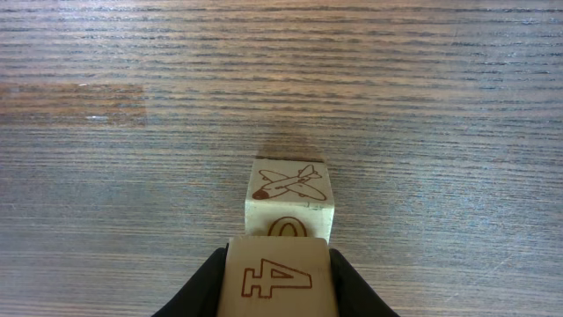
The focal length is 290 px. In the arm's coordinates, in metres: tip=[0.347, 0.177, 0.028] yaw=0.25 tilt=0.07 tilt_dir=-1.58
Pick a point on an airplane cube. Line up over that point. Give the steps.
Airplane cube: pixel (288, 187)
Going straight down, the gripper lands at: (278, 246)
Offset right in the picture ≈ 0.003 m
Offset up in the picture ≈ 0.018 m
Picture right, in the arm's axes = (cos(yaw), sin(yaw)) = (cos(0.25), sin(0.25)) = (0.969, 0.247)
Picture up, in the arm's axes = (-sin(yaw), cos(yaw)) = (-0.247, 0.969)
Move = offset right · picture right + offset up · picture up = 0.003 · (0.969, 0.247) + 0.018 · (-0.247, 0.969) = (-0.002, 0.018) m
Goal = tip + move = (0.347, 0.177) + (-0.002, 0.018) = (0.345, 0.195) m
Length of the move = √((-0.002)² + 0.018²) = 0.018 m
Lined up to begin with (within 0.02 m)? 0.018 < 0.02, so yes
